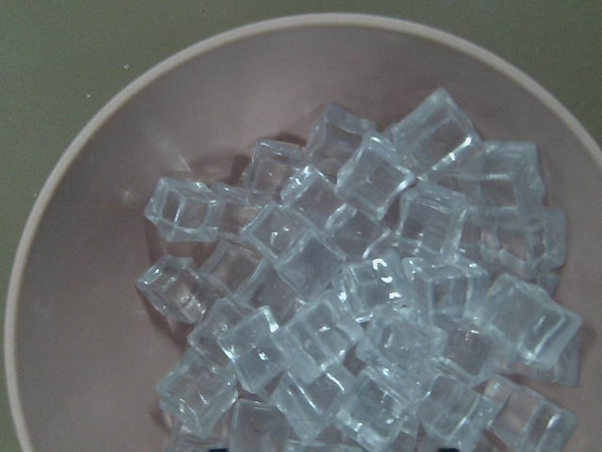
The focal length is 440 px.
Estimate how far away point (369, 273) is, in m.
0.17
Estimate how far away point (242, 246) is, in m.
0.17
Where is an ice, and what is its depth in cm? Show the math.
Position in the image: (184, 211)
Opposite edges: (147, 206), (221, 217)
Apparent span = sqrt((221 - 147)^2 + (217 - 206)^2) = 75 px
Actual span ≈ 2.9 cm
Depth = focal length * actual span / apparent span = 440 * 2.9 / 75 = 17.0 cm
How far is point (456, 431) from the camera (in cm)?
16.2
